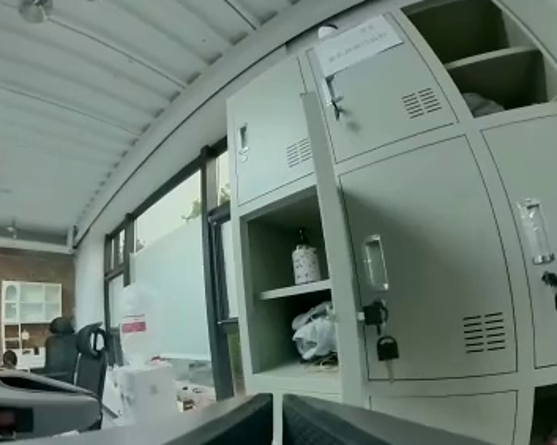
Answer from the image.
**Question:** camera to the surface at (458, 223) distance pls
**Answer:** I'd estimate 360 millimetres.

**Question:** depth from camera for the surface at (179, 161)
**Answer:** I'd say 2337 millimetres.

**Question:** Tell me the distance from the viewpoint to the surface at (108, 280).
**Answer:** Somewhere near 3214 millimetres.

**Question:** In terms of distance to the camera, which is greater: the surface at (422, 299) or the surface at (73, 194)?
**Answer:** That would be the surface at (73, 194).

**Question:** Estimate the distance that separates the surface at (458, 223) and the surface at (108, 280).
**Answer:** I'd say 4226 millimetres.

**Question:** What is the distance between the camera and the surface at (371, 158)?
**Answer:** 485 millimetres or so.

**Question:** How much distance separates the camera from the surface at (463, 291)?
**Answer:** That's 326 millimetres.

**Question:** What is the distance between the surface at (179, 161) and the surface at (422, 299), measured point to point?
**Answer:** Around 2453 millimetres, point to point.

